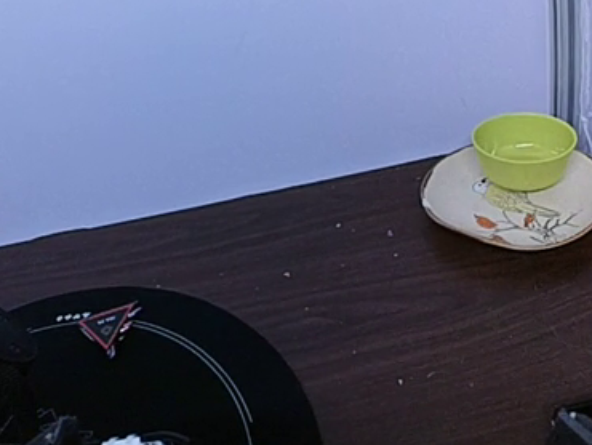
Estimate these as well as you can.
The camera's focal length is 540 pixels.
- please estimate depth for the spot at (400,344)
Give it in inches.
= 16.8
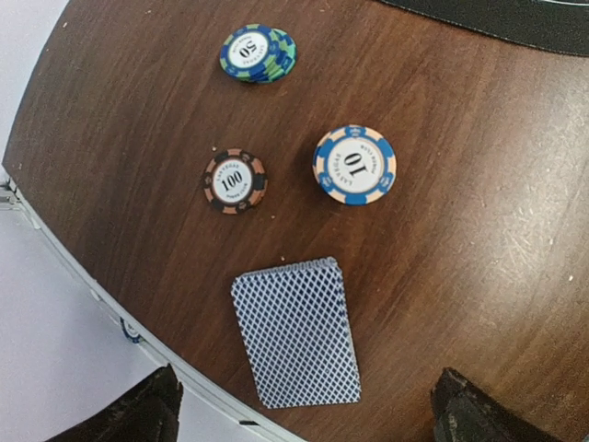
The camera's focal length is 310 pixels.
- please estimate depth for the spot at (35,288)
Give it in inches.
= 9.4
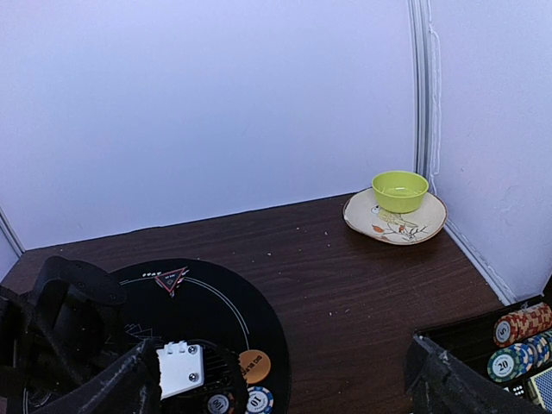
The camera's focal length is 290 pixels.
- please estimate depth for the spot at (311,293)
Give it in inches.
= 16.6
